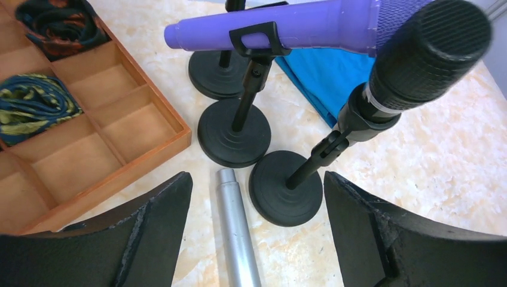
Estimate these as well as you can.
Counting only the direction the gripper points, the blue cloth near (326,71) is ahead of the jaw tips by 0.328m.
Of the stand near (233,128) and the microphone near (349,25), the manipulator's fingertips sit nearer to the microphone.
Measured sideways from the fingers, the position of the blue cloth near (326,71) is 0.127m to the right.
